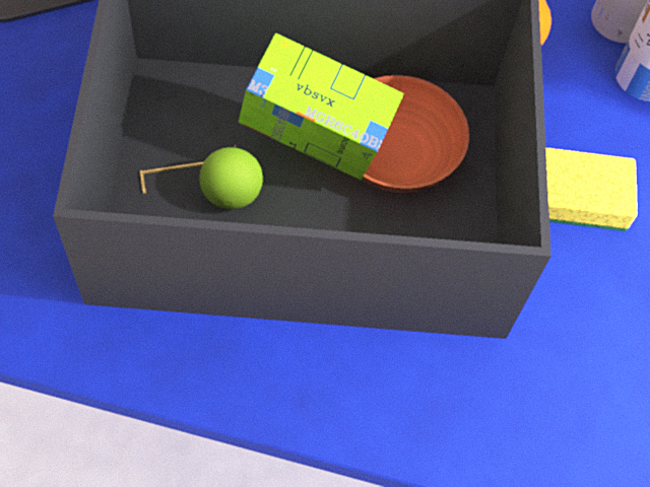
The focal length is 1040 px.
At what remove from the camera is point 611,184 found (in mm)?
1033

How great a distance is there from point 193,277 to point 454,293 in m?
0.228

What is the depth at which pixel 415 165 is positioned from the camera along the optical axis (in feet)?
3.481

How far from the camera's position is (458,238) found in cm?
102.8

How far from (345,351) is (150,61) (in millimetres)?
389

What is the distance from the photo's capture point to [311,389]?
94.9 cm

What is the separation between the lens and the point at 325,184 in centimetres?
104.9

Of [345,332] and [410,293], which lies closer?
[410,293]

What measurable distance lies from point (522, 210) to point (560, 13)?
13.97 inches

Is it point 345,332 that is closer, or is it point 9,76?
point 345,332

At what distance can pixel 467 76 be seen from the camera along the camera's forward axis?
3.632 ft

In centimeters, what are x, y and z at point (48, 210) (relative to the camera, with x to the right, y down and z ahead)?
(-27.5, -3.3, 102.0)

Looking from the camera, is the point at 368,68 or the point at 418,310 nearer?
the point at 418,310

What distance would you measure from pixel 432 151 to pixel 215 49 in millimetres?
252

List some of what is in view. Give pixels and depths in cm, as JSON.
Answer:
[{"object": "box", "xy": [319, 107], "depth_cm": 94.4}, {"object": "bowl", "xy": [418, 138], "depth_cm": 107.7}, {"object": "sponge", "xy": [591, 190], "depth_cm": 102.9}, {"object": "hex key", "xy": [163, 169], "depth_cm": 104.3}]

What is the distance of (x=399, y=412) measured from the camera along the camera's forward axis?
3.095 feet

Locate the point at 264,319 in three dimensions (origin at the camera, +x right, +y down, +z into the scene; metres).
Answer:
(-0.057, 0.071, 0.978)

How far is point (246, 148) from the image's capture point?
1.064 metres
